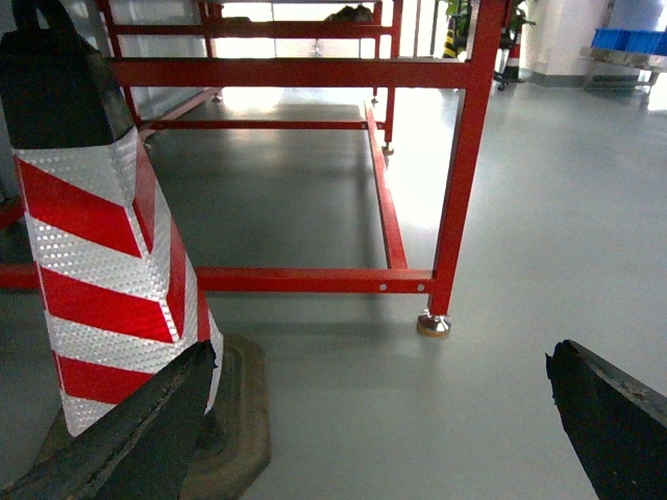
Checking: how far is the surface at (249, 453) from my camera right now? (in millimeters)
672 millimeters
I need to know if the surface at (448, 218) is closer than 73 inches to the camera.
yes
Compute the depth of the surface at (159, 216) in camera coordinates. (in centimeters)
55.9 centimeters
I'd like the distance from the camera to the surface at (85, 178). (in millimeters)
453 millimeters
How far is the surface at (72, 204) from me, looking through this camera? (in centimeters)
46.3 centimeters
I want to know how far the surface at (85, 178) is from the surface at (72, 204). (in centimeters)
3.6 centimeters
